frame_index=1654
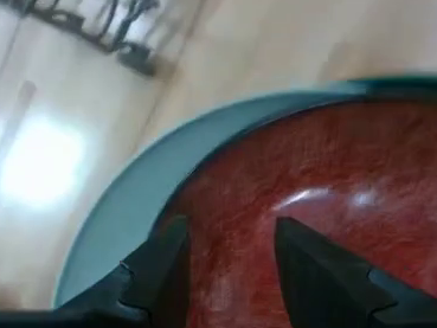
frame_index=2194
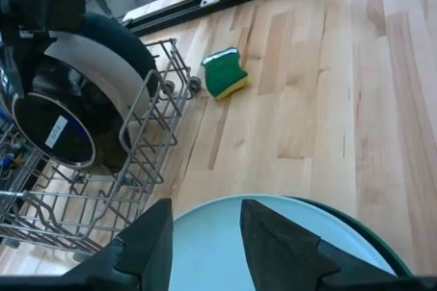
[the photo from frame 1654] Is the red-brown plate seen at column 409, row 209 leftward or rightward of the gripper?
right
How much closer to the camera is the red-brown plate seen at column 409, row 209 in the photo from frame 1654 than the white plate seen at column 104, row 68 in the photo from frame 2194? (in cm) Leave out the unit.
25.7
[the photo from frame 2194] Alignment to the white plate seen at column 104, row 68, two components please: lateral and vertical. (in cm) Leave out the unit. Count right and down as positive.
[-11.0, -2.5]
